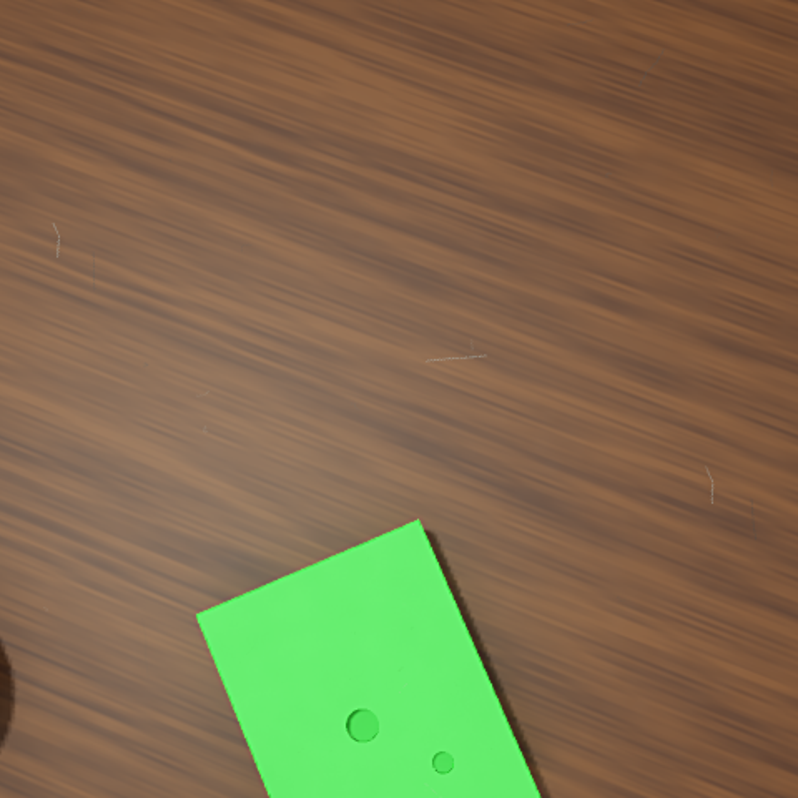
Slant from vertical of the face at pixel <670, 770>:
90 deg
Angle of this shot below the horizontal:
81 deg
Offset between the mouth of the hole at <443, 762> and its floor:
0.3 cm
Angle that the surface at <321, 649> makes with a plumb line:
90 deg
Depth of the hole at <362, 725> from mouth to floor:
0.6 cm
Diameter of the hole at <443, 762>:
0.6 cm
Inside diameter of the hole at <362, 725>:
0.8 cm
